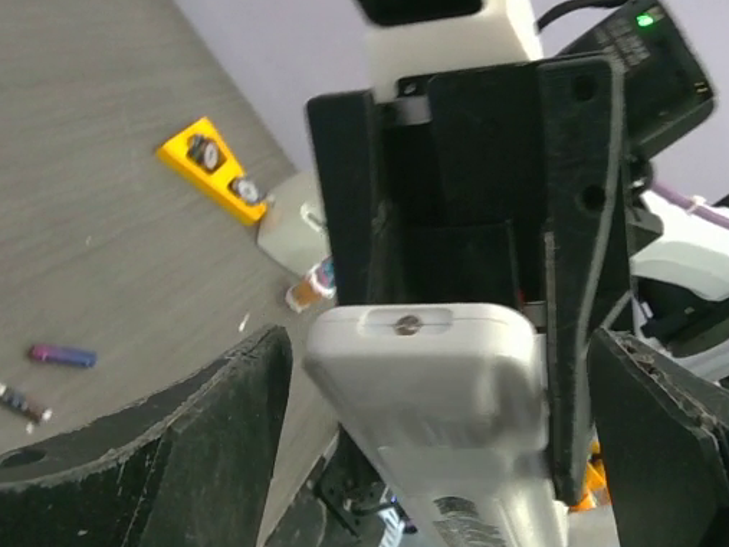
depth from camera for point column 544, row 422
[cm] Answer: 13.8
Checking: how far is point column 329, row 520 from my camera right now? [cm] Answer: 61.3
Report the depth value at point column 92, row 474. [cm] Answer: 6.8
Estimate depth: point column 122, row 310. [cm] Answer: 56.3
